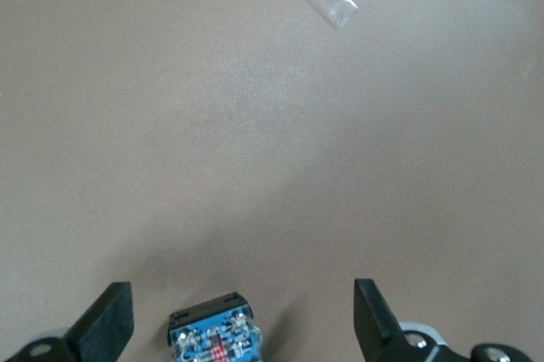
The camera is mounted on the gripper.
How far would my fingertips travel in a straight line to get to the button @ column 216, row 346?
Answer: 1.0 in.
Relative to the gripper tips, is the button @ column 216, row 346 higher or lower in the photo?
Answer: Lower.
